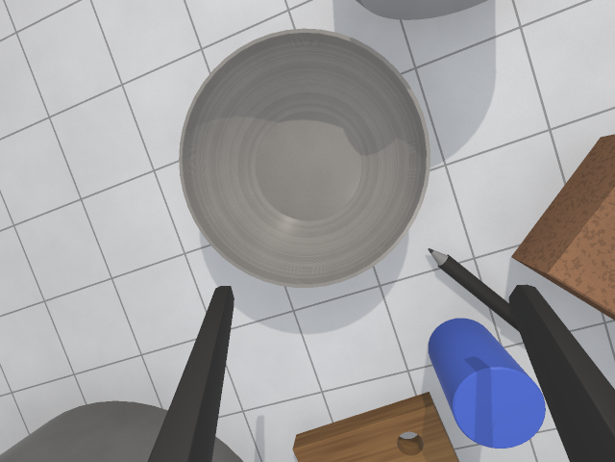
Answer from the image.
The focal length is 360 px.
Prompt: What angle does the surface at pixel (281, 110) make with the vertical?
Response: ~58°.

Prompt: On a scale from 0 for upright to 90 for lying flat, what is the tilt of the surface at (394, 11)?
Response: ~0°.

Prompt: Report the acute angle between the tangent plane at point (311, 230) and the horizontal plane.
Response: ~33°.

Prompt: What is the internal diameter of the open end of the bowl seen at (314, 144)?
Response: ~112 millimeters.

